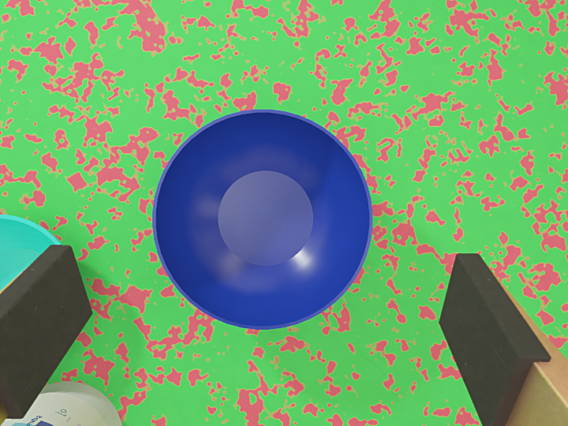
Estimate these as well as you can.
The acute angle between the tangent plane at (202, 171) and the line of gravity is 43 deg.
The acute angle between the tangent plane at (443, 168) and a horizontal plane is 0 deg.
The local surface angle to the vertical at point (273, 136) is 38 deg.
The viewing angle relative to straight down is 0 deg.
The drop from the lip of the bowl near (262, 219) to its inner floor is 4 cm.
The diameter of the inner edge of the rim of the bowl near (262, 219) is 11 cm.
